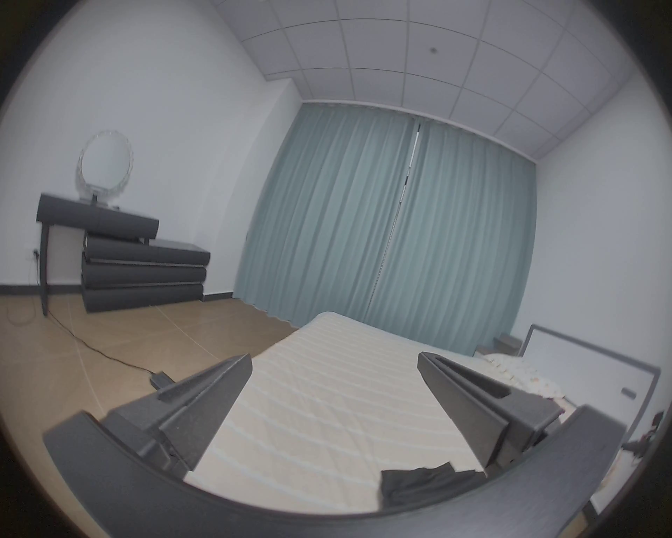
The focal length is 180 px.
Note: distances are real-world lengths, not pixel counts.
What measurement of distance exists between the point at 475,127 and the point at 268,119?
2471 mm

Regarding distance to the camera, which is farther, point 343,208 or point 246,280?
point 246,280

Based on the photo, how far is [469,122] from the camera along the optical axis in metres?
1.461

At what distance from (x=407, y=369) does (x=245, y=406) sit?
2.696ft

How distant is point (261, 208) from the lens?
2.093 meters

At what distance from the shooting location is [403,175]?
174.7cm

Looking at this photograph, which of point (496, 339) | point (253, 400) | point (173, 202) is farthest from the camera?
point (496, 339)

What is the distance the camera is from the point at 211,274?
1.786 m

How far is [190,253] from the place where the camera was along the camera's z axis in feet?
4.849

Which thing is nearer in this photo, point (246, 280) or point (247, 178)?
point (247, 178)

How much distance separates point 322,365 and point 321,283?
4.044 feet

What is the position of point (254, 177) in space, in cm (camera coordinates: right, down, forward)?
(-94.7, -107.1, 188.9)

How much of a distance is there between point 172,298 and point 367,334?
1782mm

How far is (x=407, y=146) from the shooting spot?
174.2 centimetres

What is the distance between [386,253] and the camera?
5.859ft

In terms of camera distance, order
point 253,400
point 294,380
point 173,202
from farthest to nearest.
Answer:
1. point 173,202
2. point 294,380
3. point 253,400

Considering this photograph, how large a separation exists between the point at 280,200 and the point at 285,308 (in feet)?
4.141

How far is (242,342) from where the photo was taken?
1.310m

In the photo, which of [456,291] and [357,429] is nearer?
[357,429]

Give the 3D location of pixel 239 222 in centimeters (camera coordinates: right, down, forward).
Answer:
(-111.5, -54.2, 193.2)

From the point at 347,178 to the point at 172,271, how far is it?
6.575 ft

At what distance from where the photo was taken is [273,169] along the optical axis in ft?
6.815

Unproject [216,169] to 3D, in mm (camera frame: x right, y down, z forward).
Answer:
(-1377, -1163, 1724)
